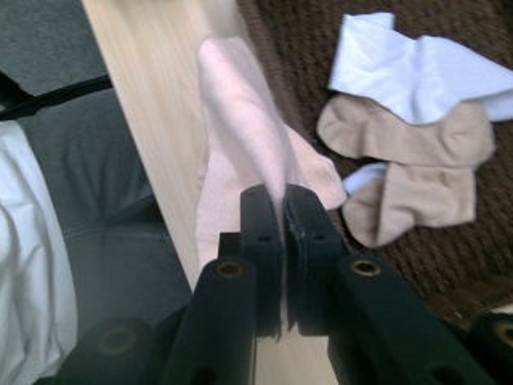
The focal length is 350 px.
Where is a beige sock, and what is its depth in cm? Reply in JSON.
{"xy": [361, 132], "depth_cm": 34.1}
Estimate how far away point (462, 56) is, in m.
0.32
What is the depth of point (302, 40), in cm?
36.2
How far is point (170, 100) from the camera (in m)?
0.38
